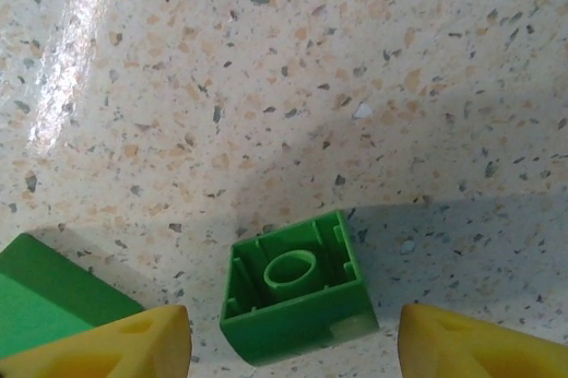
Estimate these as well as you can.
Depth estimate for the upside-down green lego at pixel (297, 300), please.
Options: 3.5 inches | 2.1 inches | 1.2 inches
3.5 inches

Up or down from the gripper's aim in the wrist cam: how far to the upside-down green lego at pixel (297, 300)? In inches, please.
Up 0.3 inches.

